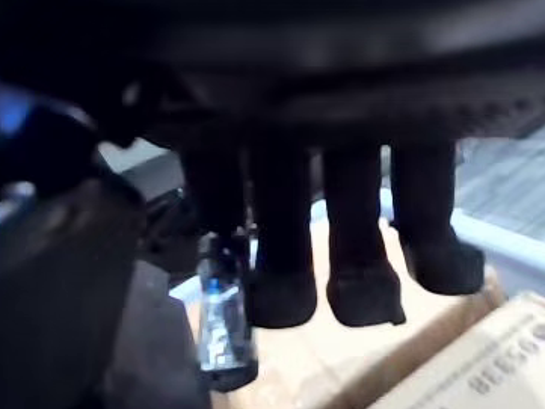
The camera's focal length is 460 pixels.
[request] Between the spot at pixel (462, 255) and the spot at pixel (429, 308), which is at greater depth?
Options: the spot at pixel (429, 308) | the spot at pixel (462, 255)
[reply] the spot at pixel (429, 308)
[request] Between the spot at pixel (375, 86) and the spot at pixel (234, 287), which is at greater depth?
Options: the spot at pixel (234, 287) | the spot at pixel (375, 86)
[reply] the spot at pixel (234, 287)
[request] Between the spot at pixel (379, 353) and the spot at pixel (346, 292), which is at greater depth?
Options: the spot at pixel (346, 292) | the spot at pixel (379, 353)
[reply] the spot at pixel (379, 353)
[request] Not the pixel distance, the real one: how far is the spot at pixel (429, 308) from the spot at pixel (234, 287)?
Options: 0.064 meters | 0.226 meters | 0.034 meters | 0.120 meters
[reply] 0.120 meters
